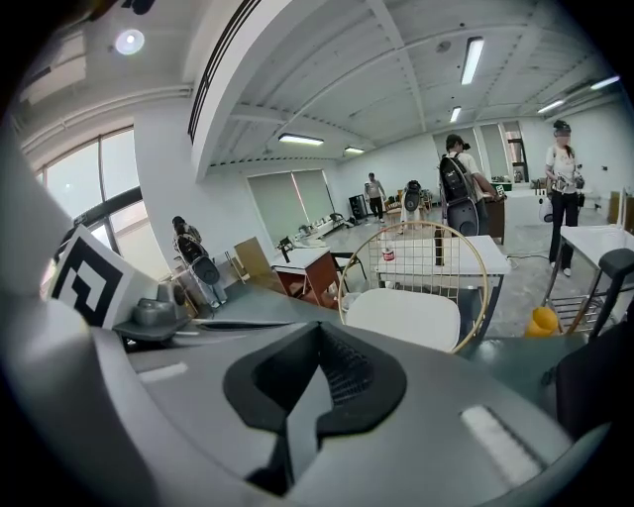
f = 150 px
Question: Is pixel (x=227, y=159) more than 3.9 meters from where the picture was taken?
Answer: no

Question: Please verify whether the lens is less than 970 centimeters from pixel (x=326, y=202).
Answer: yes

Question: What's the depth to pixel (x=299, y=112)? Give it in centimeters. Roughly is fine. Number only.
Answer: 168

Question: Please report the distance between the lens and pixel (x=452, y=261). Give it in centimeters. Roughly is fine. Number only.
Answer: 59

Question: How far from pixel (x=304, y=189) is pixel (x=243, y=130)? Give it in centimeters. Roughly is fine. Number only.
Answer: 285

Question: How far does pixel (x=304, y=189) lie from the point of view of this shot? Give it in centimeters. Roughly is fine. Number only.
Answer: 464

